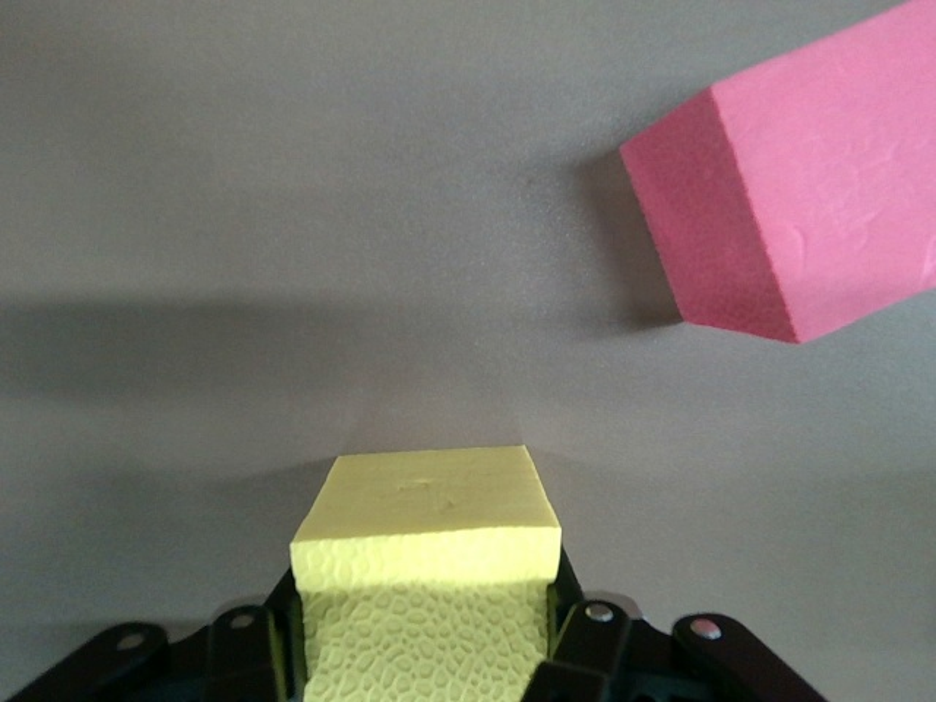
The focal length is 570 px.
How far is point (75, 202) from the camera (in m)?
0.172
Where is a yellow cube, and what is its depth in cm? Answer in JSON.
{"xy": [427, 578], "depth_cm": 12.5}
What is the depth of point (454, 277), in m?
0.181
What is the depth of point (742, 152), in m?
0.121
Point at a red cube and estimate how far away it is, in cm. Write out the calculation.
Pixel: (797, 198)
Opposite edges: (767, 62), (872, 311)
Size in pixels = sqrt((872 - 767)**2 + (311 - 62)**2) = 270 px
Physical size ~ 6.0 cm
Distance = focal length * physical size / size in pixels = 570 * 6.0 / 270 = 12.7 cm
